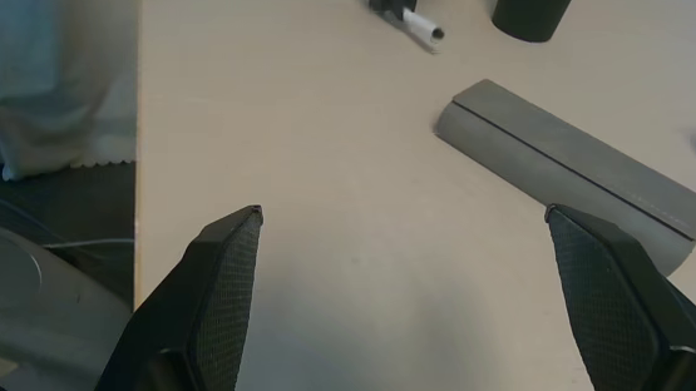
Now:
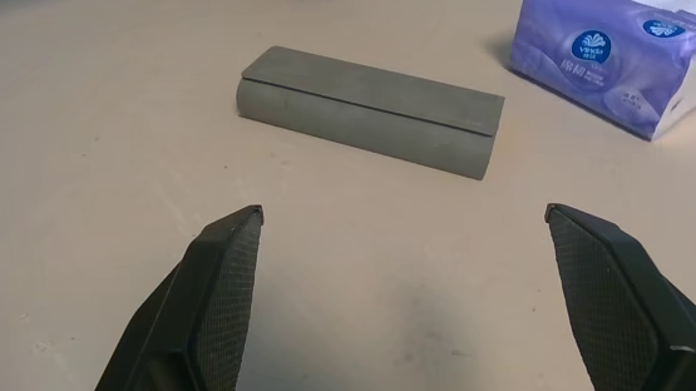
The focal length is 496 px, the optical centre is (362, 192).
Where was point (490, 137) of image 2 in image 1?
[692, 241]
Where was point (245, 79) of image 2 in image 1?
[454, 103]
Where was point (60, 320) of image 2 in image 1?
hidden
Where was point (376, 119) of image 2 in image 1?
[573, 183]
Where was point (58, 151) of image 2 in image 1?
[273, 116]
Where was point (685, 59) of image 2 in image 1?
out of view
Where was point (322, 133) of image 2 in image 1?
[510, 177]
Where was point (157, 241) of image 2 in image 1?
[340, 228]
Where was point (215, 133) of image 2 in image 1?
[408, 143]
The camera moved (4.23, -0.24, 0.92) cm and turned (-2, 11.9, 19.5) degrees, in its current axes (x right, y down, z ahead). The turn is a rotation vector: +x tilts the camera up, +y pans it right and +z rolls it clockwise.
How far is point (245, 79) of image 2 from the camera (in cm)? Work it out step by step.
Match in image 1: (454, 103)
Lens distortion: small
Without the rotation = (454, 103) rotated by (2, -11.9, -19.5) degrees = (315, 78)
Parallax in x = 315 - 245 = 70 px
Pixels from centre = 315 - 362 = -47 px
Depth = (focal length * move right - pixels from centre * move ahead) / parallax = (496 * 4.23 - (-47) * 0.92) / 70 = (2098.08 - (-43.24)) / 70 = 2141.32 / 70 = 30.6 cm
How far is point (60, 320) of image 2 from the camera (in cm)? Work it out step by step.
Match in image 1: hidden, so can't triangulate
Estimated depth ≈ 20.5 cm
